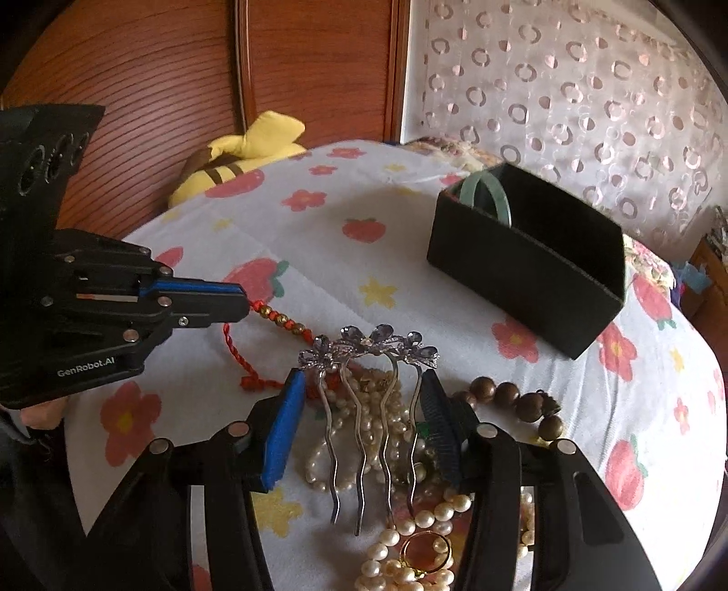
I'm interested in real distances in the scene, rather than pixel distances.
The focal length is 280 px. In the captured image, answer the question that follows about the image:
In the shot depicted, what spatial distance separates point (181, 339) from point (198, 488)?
91 millimetres

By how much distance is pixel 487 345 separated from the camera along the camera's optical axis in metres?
0.149

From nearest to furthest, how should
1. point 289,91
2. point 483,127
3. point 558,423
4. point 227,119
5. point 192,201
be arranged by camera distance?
point 558,423 → point 192,201 → point 227,119 → point 289,91 → point 483,127

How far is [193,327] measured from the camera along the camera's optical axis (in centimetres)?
11.7

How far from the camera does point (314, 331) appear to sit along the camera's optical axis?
0.505 ft

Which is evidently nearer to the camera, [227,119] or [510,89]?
[227,119]

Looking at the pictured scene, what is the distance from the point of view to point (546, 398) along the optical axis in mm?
111

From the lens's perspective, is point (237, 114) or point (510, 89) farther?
point (510, 89)

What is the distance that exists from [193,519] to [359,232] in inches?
8.65

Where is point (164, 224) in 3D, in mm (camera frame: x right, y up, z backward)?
(-212, 88, -236)

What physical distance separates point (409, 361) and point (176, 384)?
12.5 cm

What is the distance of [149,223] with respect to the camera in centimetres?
24.1

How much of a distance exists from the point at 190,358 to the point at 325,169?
0.263 m

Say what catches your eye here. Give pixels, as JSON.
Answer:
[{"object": "gold ring", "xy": [425, 552]}, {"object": "green jade bangle", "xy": [490, 188]}]

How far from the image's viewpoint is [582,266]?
19.0 cm

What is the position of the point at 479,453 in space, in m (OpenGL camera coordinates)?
(0.034, -0.043, -0.068)

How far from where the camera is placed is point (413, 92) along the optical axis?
1681 millimetres

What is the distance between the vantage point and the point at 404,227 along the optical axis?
0.224 metres
